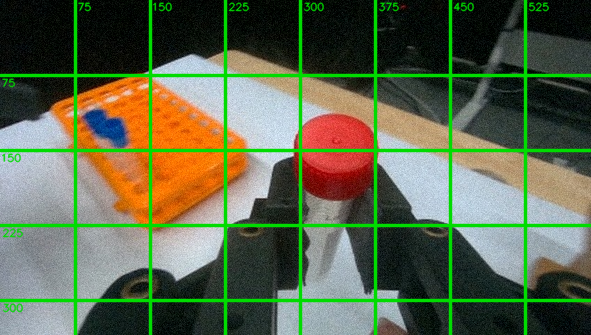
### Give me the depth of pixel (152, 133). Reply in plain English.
The depth is 33.2cm.

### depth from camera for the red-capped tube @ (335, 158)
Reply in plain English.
About 7.9cm from the camera.

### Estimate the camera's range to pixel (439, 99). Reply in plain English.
About 162.3cm.

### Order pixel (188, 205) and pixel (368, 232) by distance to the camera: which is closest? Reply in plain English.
Pixel (368, 232) is the nearer one.

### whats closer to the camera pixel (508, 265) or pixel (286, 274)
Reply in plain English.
Pixel (286, 274) sits closer.

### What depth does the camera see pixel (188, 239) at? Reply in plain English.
About 28.4cm.

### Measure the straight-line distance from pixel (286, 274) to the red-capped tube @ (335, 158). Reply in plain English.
Straight line: 3.4cm.

